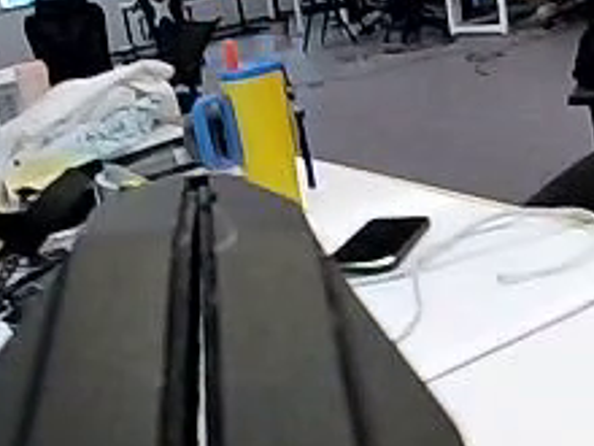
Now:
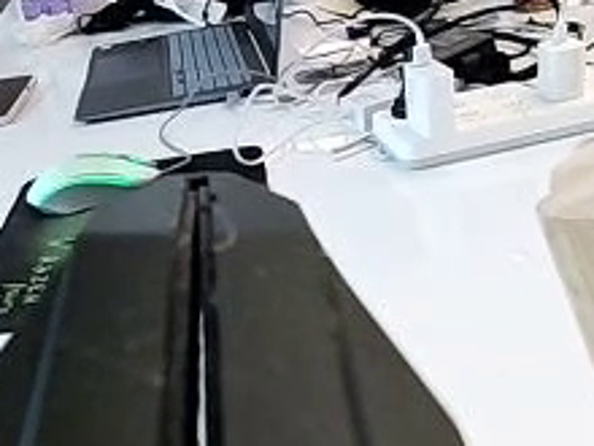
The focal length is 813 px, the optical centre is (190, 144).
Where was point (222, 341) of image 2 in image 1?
on the gripper
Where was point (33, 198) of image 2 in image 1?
out of view
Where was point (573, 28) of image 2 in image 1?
hidden
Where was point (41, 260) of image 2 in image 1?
out of view
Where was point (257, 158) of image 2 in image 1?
out of view
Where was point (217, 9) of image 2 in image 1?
out of view
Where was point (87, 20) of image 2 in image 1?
out of view
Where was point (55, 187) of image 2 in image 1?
out of view
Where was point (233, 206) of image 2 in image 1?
on the gripper
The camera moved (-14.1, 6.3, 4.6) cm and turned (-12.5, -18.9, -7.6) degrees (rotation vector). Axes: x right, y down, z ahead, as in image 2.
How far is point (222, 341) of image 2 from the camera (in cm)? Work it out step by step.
Same point in image 1: it moves with the camera, so can't triangulate
Depth by eye ≈ 6.7 cm
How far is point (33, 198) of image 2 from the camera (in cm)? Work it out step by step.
Same point in image 1: out of view, so can't triangulate
Depth by eye ≈ 74.3 cm
